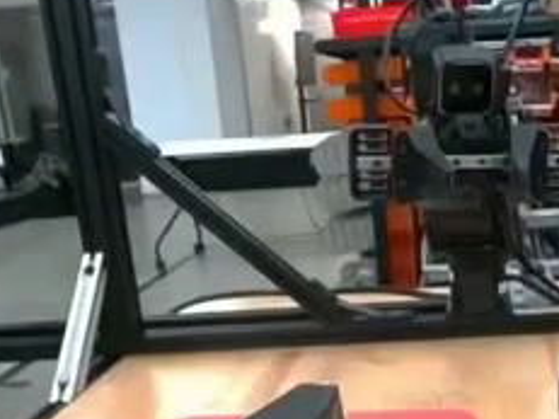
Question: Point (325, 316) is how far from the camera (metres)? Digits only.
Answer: 0.82

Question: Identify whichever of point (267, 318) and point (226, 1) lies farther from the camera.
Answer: point (226, 1)

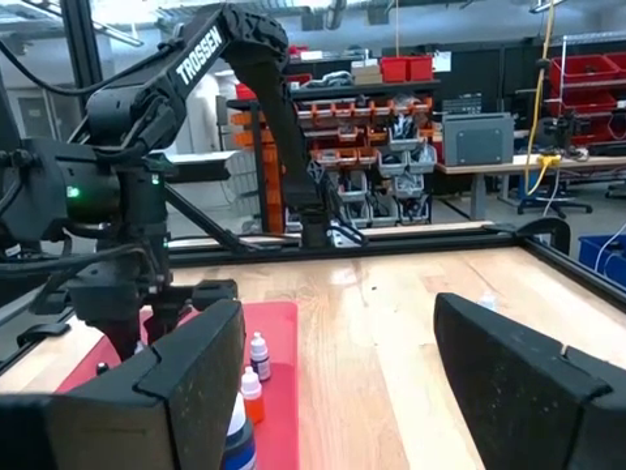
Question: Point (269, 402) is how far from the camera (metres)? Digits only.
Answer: 0.38

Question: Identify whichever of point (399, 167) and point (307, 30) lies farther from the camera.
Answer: point (307, 30)

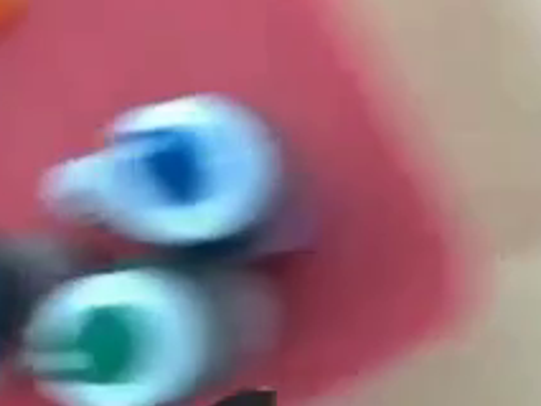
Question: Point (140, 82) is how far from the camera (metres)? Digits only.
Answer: 0.26

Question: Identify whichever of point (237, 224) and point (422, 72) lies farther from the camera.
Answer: point (422, 72)

